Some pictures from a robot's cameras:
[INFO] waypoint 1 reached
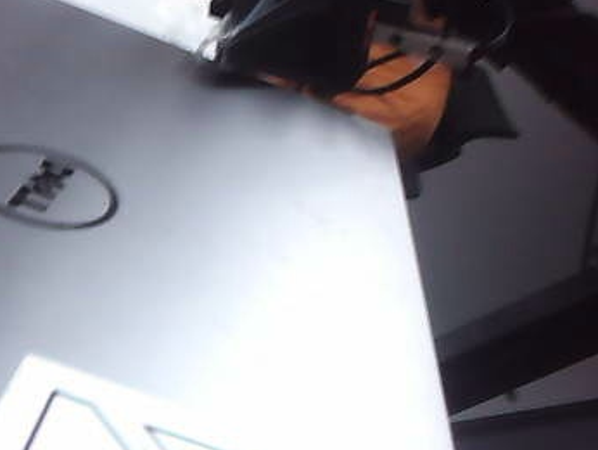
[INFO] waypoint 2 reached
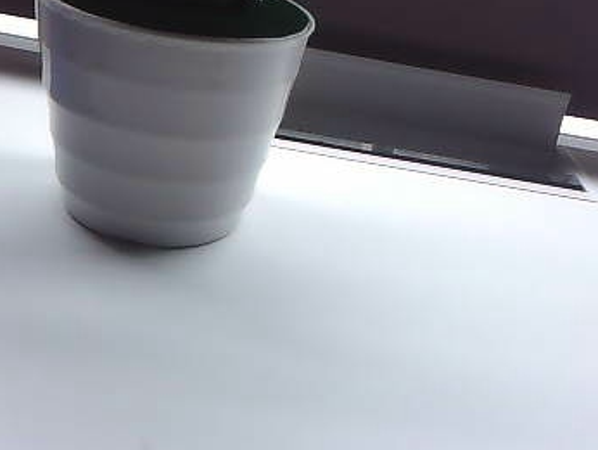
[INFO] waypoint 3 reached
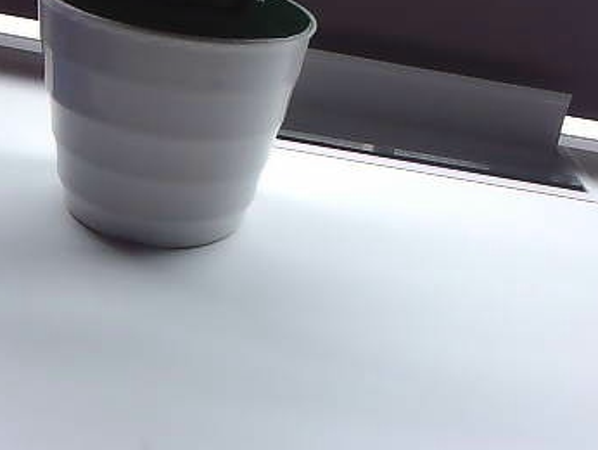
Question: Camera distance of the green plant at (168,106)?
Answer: roughly 39 centimetres

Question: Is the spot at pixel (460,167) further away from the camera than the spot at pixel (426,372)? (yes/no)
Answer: yes

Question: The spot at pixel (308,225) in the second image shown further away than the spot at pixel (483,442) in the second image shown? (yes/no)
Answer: yes

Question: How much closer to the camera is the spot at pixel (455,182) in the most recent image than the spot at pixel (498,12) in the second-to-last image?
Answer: 9 centimetres

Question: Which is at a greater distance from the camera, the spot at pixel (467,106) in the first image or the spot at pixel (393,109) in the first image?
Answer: the spot at pixel (467,106) in the first image

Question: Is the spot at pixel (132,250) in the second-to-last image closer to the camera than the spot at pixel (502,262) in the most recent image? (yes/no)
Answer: yes

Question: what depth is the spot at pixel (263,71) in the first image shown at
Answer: roughly 34 centimetres

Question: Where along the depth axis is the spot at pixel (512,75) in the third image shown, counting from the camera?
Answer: roughly 75 centimetres

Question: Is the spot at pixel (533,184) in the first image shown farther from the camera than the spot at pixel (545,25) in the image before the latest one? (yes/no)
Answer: yes

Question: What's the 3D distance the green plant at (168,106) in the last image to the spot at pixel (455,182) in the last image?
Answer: roughly 30 centimetres

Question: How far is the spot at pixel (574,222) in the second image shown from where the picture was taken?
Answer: roughly 60 centimetres

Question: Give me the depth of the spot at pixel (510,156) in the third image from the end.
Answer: roughly 267 centimetres

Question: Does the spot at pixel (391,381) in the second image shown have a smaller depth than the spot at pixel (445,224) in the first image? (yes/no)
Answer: yes

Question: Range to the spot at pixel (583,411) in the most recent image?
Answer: roughly 39 centimetres

